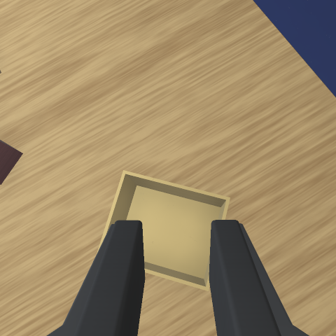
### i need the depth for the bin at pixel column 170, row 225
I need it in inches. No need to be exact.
About 18 inches.

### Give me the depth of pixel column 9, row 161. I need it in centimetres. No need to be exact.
About 48 centimetres.

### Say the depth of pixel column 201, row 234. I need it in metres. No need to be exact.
About 0.45 metres.

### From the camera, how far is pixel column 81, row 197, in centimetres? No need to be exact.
About 48 centimetres.

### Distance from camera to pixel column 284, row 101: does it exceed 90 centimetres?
No.

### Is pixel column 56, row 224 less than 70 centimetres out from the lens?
Yes.

